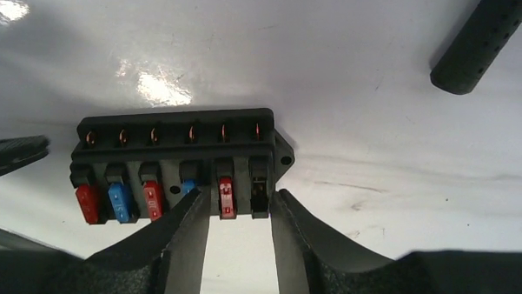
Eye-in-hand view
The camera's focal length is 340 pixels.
sideways move to the red fuse at (225, 183) (cm):
0.3 to the left
